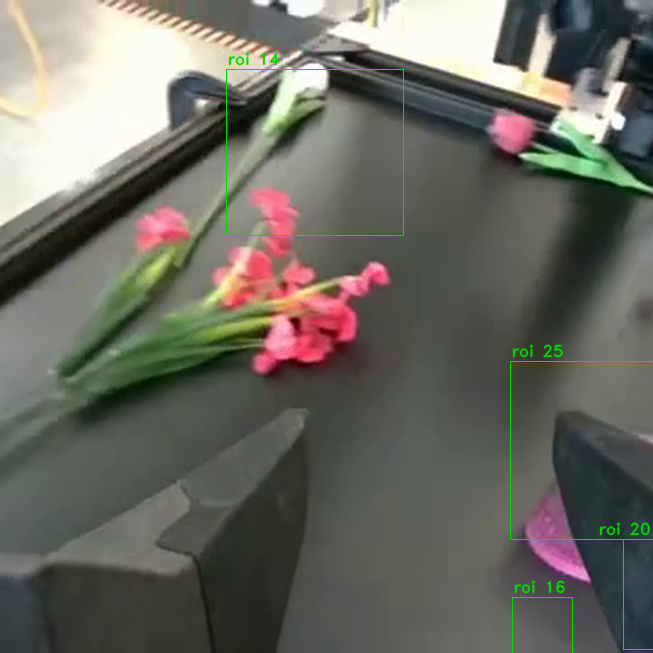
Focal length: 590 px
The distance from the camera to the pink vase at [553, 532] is 291 millimetres.
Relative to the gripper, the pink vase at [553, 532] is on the right.
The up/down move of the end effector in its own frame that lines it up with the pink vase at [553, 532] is 138 millimetres down.
